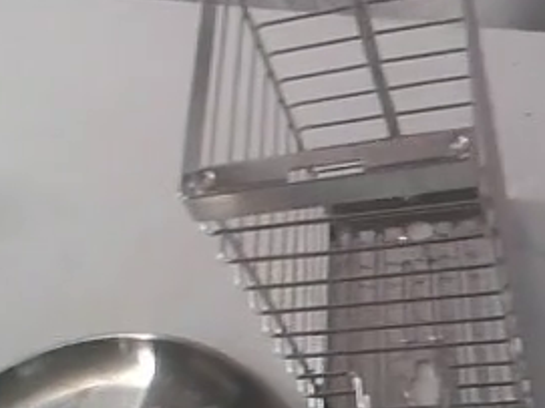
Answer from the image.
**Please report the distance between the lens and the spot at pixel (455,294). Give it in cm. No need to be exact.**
53 cm

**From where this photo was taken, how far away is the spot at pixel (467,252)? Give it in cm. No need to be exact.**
55 cm

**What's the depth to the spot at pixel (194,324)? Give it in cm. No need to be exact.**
56 cm

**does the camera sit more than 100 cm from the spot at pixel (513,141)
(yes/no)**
No

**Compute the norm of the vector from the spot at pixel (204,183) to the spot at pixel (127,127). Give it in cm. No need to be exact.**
37 cm

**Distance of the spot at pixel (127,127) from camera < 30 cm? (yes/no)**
No

